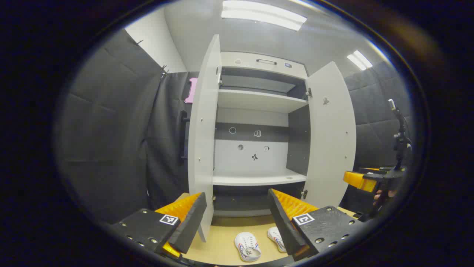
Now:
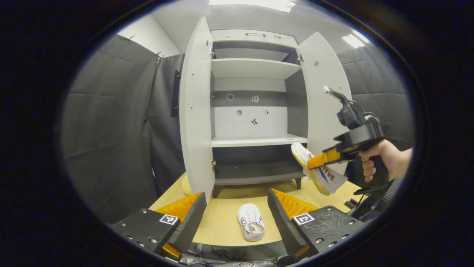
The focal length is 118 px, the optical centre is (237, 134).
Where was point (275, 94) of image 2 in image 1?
[277, 129]
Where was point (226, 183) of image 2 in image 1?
[224, 214]
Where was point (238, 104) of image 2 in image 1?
[240, 138]
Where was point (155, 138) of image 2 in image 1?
[152, 160]
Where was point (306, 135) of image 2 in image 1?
[305, 173]
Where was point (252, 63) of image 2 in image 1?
[259, 98]
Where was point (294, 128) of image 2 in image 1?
[293, 163]
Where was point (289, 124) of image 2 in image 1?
[288, 160]
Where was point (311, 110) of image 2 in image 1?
[313, 149]
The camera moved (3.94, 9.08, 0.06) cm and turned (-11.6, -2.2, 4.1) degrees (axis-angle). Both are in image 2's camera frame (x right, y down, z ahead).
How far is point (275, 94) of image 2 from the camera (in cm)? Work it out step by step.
Match in image 1: (277, 129)
Lens distortion: too large to triangulate
Depth by eye ≈ 75.0 cm
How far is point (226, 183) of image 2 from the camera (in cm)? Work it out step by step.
Match in image 1: (224, 214)
Lens distortion: too large to triangulate
Depth by eye ≈ 54.9 cm
